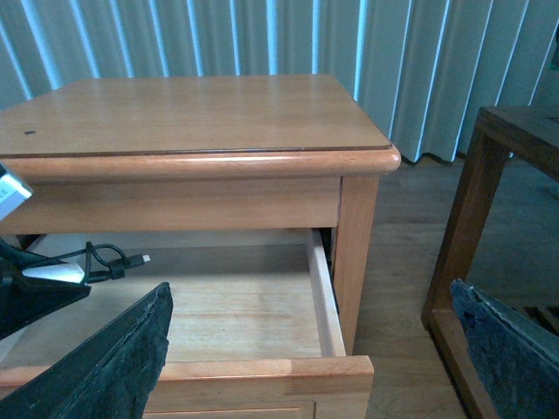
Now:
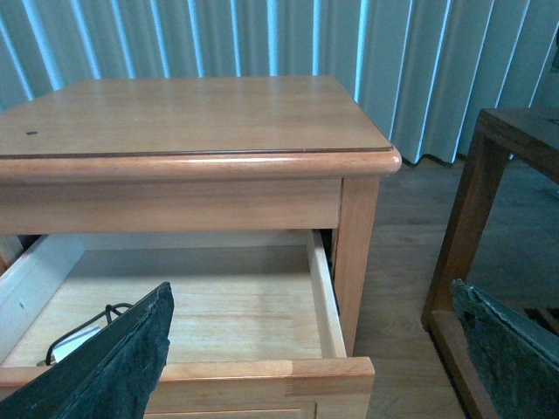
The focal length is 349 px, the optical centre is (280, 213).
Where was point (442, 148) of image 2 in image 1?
[442, 147]
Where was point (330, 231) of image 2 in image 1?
[329, 230]
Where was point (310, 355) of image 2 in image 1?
[309, 354]
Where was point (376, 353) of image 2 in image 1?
[376, 352]
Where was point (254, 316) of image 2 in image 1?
[253, 315]
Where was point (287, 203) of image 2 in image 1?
[286, 202]
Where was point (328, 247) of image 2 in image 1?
[328, 246]
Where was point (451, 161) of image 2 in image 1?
[450, 160]
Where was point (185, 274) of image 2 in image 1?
[184, 274]
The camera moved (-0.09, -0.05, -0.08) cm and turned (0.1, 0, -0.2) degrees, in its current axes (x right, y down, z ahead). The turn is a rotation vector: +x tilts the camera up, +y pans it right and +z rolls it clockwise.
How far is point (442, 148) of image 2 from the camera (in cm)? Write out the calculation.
Same point in image 1: (442, 147)
Lens distortion: small
Without the rotation = (442, 147) rotated by (-0.1, 0, 0.2) degrees = (442, 148)
Parallax in x = 442 − 442 = 0 px, too small to triangulate
Depth by eye ≈ 138.4 cm
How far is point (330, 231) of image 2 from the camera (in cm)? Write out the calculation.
Same point in image 1: (329, 230)
Lens distortion: small
Without the rotation = (329, 230) rotated by (-0.1, 0, 0.2) degrees = (329, 231)
Parallax in x = 329 − 330 = -1 px, too small to triangulate
Depth by eye ≈ 41.4 cm
